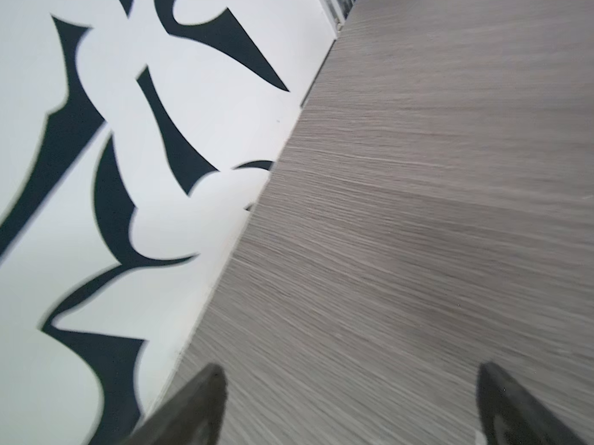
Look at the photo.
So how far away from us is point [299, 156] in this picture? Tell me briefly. Roughly 31.8 centimetres.
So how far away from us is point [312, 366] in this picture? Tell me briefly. Roughly 20.9 centimetres.
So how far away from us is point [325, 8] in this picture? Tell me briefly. Roughly 43.0 centimetres.
